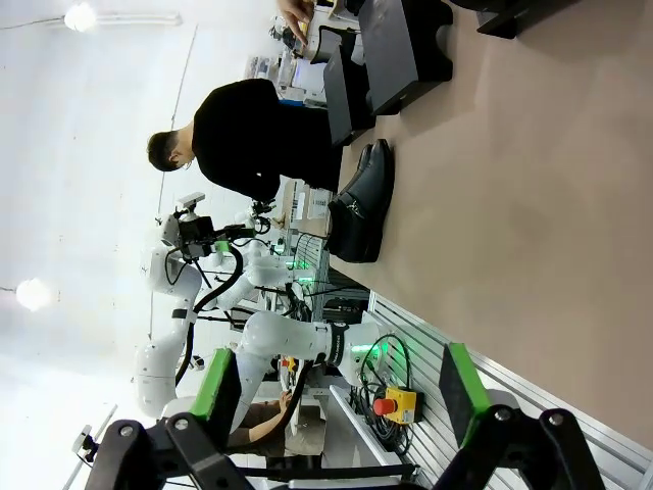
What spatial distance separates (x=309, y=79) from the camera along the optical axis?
12.603 feet

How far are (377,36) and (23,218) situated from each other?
17.448 ft

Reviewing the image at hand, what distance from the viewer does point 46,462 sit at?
6.859 ft

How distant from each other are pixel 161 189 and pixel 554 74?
15.947 ft

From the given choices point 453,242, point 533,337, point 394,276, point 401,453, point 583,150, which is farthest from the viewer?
point 401,453

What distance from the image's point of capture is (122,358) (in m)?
4.285

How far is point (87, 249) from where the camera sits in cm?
416.2

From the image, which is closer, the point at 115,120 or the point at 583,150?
the point at 583,150

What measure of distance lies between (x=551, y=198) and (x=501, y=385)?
34.4 centimetres

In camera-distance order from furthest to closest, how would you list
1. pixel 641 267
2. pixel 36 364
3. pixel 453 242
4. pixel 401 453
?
pixel 36 364 > pixel 401 453 > pixel 453 242 > pixel 641 267

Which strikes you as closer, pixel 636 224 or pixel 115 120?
pixel 636 224

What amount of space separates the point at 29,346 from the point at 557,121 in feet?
19.094

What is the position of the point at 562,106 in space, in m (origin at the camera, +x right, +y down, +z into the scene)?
(0.236, -0.146, 0.299)

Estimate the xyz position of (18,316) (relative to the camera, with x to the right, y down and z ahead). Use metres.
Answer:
(-4.289, 0.899, 3.806)

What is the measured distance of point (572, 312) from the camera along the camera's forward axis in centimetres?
27.6

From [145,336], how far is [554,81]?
198.21 inches

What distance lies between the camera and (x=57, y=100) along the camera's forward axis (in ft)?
12.855

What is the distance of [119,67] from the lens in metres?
4.229

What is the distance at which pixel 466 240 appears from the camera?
1.530 ft

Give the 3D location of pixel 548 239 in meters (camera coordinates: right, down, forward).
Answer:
(0.216, -0.013, 0.319)

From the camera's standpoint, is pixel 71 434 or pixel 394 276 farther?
pixel 71 434

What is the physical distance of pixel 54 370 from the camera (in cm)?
373.0

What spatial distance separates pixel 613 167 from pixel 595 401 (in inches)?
7.67
